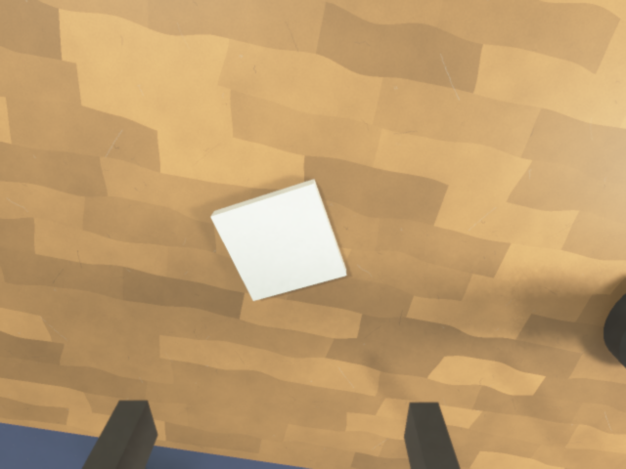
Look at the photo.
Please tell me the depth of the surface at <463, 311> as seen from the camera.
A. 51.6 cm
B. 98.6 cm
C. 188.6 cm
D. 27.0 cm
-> D
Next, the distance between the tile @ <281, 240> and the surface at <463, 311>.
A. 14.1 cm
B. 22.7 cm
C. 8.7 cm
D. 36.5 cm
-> A
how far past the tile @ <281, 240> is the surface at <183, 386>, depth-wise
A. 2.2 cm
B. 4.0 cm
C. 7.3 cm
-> C
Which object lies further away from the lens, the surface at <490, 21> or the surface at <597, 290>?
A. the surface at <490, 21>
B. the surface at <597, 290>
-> B
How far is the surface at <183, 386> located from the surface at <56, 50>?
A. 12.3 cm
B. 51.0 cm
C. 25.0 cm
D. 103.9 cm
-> C
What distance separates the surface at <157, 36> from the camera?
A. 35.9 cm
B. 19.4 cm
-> B
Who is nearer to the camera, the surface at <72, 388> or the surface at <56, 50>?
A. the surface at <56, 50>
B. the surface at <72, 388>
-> A
